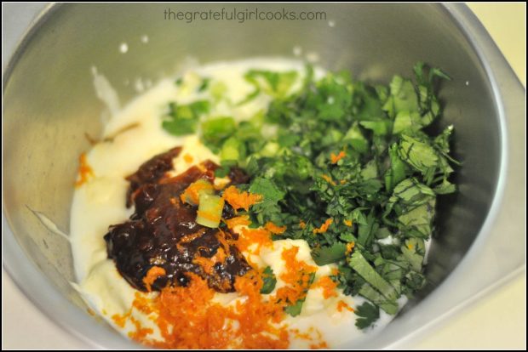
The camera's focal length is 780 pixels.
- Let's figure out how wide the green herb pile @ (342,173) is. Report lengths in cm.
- Approximately 8.2 cm.
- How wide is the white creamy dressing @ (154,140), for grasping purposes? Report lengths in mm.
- Approximately 114 mm.
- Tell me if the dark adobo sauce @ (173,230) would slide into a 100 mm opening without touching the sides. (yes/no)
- Yes.
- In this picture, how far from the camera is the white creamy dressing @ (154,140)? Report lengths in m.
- Approximately 0.265 m.
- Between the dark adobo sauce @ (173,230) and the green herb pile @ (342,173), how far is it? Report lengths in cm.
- Approximately 5.3 cm.
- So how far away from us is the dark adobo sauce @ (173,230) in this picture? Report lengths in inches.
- Approximately 8.8 in.
